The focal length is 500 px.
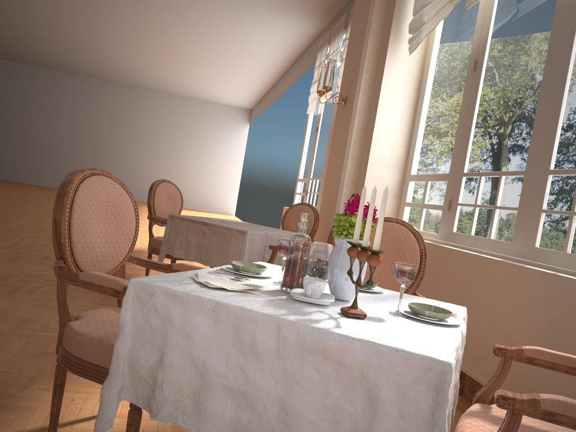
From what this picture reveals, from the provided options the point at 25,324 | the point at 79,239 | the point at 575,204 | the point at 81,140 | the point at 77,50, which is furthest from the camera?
the point at 81,140

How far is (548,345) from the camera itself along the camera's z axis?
88.5 inches

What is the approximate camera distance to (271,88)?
1414cm

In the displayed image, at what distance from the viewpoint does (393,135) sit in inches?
170

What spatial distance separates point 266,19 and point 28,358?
775 centimetres

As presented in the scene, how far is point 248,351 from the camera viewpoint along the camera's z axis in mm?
1111

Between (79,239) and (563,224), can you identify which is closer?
(79,239)

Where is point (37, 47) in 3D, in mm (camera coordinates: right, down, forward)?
(-7044, -4917, 14051)

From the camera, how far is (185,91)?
670 inches

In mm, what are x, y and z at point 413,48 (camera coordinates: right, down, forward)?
(1033, -1429, 4098)

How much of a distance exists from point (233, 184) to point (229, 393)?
17686mm

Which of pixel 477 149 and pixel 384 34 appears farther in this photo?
pixel 384 34

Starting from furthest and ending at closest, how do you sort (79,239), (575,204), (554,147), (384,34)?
(384,34)
(554,147)
(575,204)
(79,239)

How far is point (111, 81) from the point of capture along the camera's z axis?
688 inches

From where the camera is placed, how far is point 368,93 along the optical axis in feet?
14.6

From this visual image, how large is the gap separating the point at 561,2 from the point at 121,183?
2.52 metres

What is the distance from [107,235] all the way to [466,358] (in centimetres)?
209

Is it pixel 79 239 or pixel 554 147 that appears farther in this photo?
pixel 554 147

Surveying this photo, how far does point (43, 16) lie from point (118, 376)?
11851 mm

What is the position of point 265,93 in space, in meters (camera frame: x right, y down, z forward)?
(-0.68, -3.91, 15.18)

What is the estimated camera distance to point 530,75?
115 inches

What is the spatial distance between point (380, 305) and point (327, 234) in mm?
3213

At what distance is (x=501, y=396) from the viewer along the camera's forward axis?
105 centimetres
